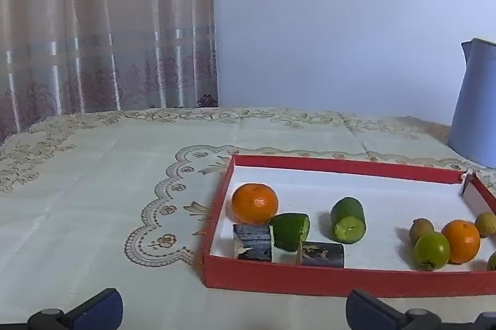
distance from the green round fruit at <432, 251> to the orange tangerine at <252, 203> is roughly 7in
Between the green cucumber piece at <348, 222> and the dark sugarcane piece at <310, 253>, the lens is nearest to the dark sugarcane piece.
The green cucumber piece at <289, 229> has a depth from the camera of 11in.
